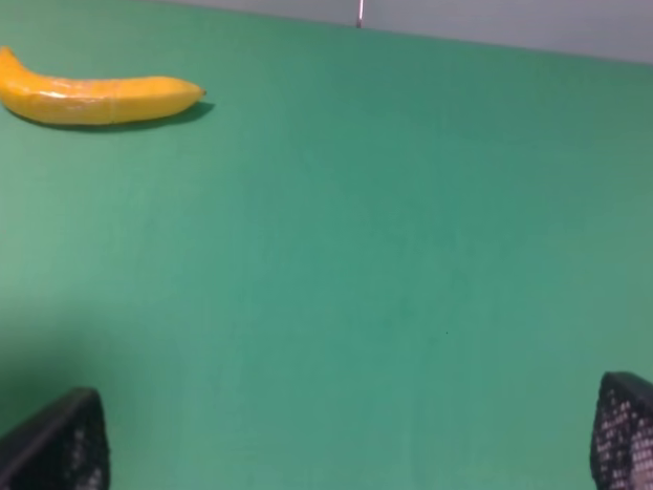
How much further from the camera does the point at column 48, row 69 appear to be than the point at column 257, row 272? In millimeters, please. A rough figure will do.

Behind the point at column 257, row 272, at a greater camera distance, sits the point at column 48, row 69, by 144 mm.

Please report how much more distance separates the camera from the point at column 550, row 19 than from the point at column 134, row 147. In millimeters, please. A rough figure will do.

The point at column 550, row 19 is more remote from the camera than the point at column 134, row 147 by 107 mm.

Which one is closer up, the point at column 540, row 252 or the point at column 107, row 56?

Comparing the point at column 540, row 252 with the point at column 107, row 56, the nearer to the camera is the point at column 540, row 252.

